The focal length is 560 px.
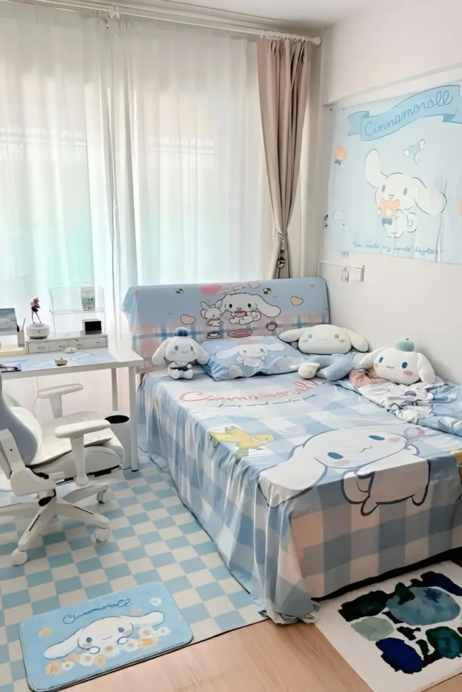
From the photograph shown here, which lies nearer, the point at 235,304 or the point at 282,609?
the point at 282,609

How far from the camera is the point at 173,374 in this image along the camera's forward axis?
319 centimetres

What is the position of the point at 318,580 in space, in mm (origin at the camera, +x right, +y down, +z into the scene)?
(316, 841, 2008)

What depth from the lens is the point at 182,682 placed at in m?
1.73

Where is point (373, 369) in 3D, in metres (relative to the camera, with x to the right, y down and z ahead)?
(0.83, 0.14, 3.26)

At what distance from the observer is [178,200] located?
366 centimetres

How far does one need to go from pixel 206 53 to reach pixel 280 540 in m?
3.04

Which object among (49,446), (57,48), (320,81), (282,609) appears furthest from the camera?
(320,81)

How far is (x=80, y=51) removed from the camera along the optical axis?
10.7 ft

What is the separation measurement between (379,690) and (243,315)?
2.38m

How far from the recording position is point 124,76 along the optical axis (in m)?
3.36

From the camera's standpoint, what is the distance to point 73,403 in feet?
12.3

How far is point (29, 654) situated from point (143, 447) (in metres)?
1.60

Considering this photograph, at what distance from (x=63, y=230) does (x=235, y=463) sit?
1930 mm

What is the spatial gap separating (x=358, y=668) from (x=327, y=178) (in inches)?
121

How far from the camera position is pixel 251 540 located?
2.14 meters

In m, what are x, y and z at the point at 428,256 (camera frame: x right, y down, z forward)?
(1.08, -0.49, 3.06)

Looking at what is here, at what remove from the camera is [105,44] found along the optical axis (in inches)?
130

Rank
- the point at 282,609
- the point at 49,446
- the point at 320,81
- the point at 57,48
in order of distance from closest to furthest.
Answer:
the point at 282,609, the point at 49,446, the point at 57,48, the point at 320,81

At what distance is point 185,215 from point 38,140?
3.22ft

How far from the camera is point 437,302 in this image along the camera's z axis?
3.04 metres

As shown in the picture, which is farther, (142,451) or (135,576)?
(142,451)

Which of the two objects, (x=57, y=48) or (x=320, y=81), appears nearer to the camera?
(x=57, y=48)
